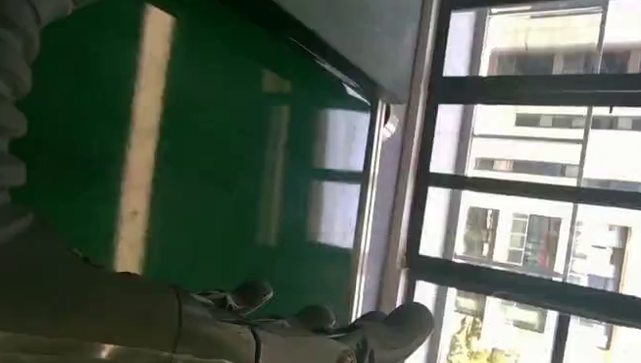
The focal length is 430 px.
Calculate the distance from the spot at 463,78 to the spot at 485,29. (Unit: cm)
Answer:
23 cm
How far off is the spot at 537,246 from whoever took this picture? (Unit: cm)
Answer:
160 cm
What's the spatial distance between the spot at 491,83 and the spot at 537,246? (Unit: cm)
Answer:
65 cm
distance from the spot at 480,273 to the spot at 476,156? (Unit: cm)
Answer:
47 cm
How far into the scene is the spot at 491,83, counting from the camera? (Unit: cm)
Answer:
168 cm
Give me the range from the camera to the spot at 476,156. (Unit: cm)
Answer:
175 cm
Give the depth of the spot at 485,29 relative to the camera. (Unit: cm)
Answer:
177 cm
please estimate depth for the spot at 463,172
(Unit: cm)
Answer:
177 cm
